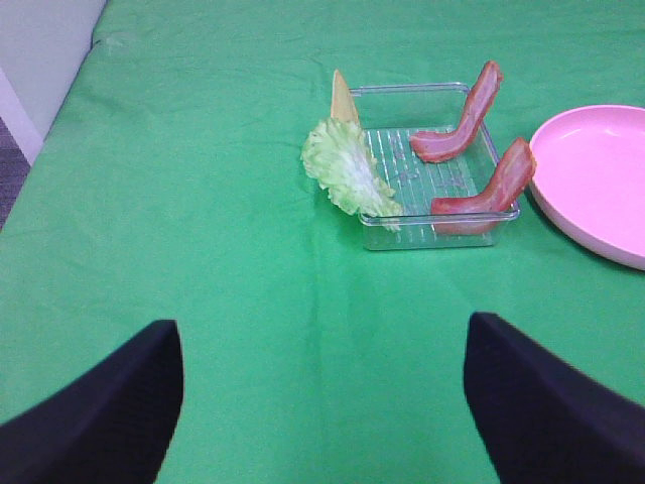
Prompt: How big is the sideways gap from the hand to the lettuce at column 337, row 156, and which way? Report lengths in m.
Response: 0.019 meters right

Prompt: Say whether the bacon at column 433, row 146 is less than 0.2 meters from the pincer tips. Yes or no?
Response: no

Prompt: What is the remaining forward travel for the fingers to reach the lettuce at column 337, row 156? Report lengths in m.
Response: roughly 0.326 meters

